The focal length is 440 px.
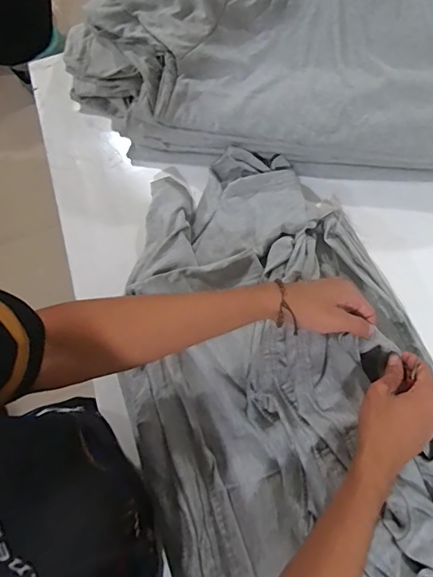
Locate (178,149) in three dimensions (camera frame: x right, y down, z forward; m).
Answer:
(-0.054, -0.219, 0.685)

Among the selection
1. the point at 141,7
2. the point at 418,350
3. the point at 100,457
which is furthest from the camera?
the point at 141,7

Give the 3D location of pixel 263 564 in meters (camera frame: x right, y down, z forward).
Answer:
(0.056, 0.297, 0.506)

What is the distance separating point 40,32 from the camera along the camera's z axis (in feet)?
5.642

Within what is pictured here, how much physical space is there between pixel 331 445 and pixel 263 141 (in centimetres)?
41.1

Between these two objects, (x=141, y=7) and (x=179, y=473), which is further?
(x=141, y=7)

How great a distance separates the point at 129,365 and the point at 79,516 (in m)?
0.135

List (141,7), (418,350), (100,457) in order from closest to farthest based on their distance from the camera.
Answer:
1. (100,457)
2. (418,350)
3. (141,7)

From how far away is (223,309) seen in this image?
47.3 centimetres

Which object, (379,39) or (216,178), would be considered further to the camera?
(216,178)

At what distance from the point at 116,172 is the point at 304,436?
0.492m

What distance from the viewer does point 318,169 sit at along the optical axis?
0.644 metres

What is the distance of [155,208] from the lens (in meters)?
0.663

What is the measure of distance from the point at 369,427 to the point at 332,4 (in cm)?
54.9

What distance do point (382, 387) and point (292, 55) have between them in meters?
0.466

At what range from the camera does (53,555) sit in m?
0.355

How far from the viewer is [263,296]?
47.4cm

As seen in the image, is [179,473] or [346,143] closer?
[179,473]

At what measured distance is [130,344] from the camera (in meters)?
0.469

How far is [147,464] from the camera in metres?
0.558

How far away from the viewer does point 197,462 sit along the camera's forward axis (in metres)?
0.543

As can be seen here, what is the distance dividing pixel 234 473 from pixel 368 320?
0.767 ft

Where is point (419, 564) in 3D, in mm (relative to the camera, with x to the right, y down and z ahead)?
(219, 291, 465)
